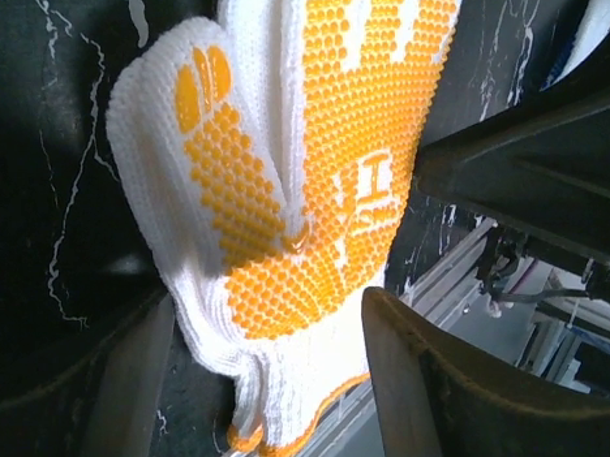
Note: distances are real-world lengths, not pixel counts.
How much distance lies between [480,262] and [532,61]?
0.173m

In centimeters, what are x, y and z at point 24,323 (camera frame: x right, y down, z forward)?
(-6.6, 2.2, 11.5)

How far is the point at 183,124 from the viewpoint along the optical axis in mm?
108

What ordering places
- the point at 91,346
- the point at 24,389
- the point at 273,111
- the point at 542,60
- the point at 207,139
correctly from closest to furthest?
1. the point at 24,389
2. the point at 91,346
3. the point at 207,139
4. the point at 273,111
5. the point at 542,60

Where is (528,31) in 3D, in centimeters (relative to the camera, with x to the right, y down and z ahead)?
(13.1, -11.6, 30.9)

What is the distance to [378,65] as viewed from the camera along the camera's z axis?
167mm

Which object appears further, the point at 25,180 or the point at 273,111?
the point at 273,111

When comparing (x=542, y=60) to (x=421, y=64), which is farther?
(x=542, y=60)

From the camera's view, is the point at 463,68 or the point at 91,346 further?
the point at 463,68

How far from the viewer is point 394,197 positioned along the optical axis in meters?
0.209

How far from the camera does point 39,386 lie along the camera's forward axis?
0.072m

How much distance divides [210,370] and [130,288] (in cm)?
6.0

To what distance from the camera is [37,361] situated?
85mm

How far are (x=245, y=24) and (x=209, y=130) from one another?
29mm

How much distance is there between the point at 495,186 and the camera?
0.662 ft

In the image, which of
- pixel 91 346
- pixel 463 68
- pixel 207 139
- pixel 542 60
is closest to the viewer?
pixel 91 346

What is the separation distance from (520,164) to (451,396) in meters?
0.143

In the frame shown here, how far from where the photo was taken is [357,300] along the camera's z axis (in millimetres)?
213

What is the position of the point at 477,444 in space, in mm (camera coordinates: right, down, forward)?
(22, 27, 66)

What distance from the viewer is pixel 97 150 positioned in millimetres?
113

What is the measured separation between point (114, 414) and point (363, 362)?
0.542 feet

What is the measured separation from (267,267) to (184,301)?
26 millimetres

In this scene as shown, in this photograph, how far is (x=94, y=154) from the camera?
0.370ft
